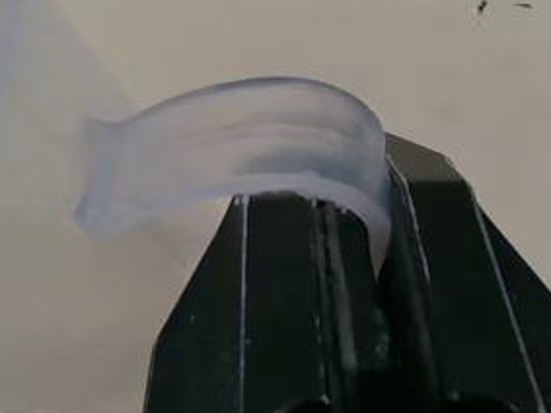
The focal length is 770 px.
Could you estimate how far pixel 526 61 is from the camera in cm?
18.3

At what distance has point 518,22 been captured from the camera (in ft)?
0.623

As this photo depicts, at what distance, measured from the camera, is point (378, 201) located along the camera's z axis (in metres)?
0.075

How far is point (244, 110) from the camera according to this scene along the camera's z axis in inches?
3.44

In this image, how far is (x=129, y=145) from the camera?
0.318 feet

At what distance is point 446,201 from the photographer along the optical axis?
0.073 m

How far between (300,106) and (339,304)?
0.027 metres

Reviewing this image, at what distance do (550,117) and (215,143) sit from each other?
0.112m

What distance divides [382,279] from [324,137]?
1.8cm

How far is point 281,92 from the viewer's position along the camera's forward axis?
8.7 centimetres

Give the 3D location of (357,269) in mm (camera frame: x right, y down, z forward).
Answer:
(7, 6, 69)

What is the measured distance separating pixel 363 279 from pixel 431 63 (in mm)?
133

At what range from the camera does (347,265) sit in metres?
0.070

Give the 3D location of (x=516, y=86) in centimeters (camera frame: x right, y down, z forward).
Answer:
(5.8, -2.9, 18.0)

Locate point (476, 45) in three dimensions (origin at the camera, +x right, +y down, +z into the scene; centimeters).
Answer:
(5.1, -4.1, 19.0)

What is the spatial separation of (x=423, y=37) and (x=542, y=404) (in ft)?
0.490

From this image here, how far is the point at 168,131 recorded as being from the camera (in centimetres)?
9.3
